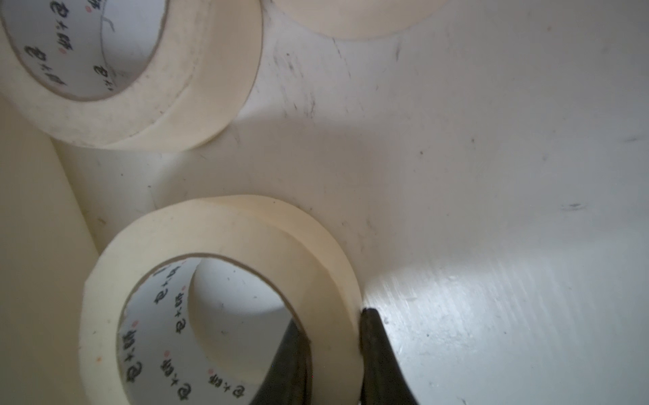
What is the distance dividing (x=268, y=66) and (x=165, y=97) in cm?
4.8

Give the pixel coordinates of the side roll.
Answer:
(210, 227)

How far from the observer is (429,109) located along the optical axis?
0.343 ft

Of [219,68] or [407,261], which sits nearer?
[219,68]

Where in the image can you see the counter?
(491, 176)

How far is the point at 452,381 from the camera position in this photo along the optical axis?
116 millimetres

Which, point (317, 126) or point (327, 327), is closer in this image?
point (327, 327)

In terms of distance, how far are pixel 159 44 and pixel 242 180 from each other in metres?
0.06

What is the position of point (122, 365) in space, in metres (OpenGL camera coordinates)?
(-0.085, -0.064, -0.094)

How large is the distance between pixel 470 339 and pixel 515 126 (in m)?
0.10

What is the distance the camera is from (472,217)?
0.351ft

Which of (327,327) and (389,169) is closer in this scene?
(327,327)

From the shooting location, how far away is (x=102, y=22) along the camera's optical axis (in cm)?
12.0

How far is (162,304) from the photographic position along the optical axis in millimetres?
110

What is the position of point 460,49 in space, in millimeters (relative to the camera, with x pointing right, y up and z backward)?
(59, 62, -100)

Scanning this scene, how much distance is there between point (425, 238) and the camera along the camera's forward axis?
0.11 metres

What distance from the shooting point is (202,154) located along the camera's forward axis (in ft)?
0.40

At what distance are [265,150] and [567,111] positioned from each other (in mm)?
137

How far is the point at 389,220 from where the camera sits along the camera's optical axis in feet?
0.37
